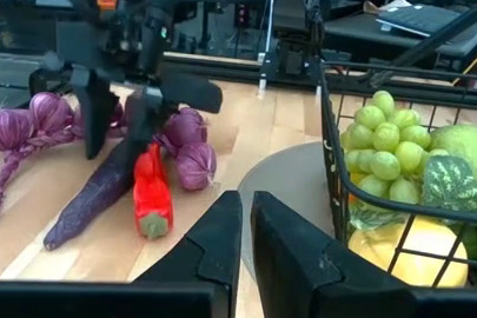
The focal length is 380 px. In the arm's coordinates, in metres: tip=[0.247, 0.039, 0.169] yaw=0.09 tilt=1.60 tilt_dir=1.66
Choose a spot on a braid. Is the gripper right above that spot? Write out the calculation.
Braid: at (25, 120)
Spot straight below the gripper: below the picture
Gap right in the picture ~ -0.222 m
Gap up in the picture ~ 0.325 m
Picture right, in the arm's axes = (cos(yaw), sin(yaw)) = (cos(0.09), sin(0.09)) = (0.996, 0.090)
Picture up, in the arm's axes = (-sin(yaw), cos(yaw)) = (-0.090, 0.996)
Move = gap right * picture right + gap up * picture up = -0.222 * (0.996, 0.090) + 0.325 * (-0.090, 0.996) = (-0.250, 0.304) m
Target = tip + move = (0.247, 0.039) + (-0.250, 0.304) = (-0.003, 0.343) m
Distance to move = sqrt((-0.250)**2 + 0.304**2) = 0.394 m
Lined up (within 0.02 m)? 0.394 >= 0.02, so no
